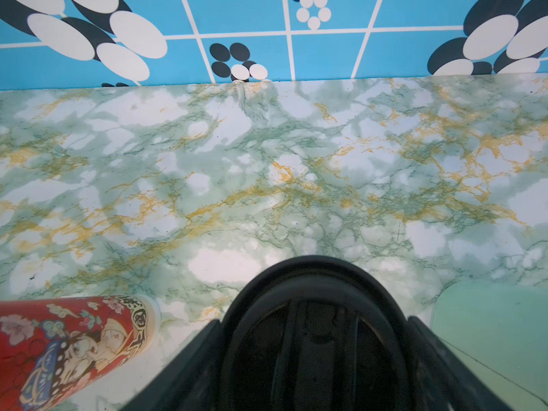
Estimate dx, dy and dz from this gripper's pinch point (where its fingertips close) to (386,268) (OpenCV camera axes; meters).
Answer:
(0.116, 0.018, 0.156)

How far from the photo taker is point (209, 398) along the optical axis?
0.287 feet

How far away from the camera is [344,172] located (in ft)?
0.936

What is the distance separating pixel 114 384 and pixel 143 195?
0.633 ft

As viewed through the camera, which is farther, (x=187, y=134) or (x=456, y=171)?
(x=187, y=134)

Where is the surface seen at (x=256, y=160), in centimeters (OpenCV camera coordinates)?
(-2.0, -5.6, 30.8)

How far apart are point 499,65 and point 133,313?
53.7 cm

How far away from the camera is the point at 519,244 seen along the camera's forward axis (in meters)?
0.231

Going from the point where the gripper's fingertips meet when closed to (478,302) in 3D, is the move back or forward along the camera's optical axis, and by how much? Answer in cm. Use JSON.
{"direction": "forward", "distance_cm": 7.8}

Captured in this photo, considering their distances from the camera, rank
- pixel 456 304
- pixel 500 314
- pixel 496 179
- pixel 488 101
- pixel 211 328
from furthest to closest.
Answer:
pixel 488 101 > pixel 496 179 > pixel 456 304 > pixel 500 314 > pixel 211 328

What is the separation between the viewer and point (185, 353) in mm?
78

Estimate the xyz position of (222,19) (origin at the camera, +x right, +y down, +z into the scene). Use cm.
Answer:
(-5.8, -20.0, 27.2)

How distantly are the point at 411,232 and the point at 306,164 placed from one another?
0.152m

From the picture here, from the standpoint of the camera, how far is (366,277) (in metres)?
0.093

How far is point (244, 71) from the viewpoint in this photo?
1.082ft

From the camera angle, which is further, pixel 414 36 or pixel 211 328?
pixel 414 36

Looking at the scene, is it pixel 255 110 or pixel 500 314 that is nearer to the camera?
pixel 500 314

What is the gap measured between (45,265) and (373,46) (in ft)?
1.549

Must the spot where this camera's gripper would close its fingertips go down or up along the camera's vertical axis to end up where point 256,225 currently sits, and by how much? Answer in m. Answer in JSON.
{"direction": "up", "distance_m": 0.026}

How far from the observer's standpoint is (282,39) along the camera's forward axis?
285 mm

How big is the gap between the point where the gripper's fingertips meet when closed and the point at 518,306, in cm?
15.9

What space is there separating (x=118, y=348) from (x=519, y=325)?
311 mm

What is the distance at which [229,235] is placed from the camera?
0.289 meters

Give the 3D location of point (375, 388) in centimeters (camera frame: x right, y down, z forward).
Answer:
(3.7, 6.3, 8.0)

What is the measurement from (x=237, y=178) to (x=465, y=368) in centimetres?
27.5

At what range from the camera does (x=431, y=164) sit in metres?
0.270

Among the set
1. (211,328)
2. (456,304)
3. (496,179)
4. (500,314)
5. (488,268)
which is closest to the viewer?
(211,328)
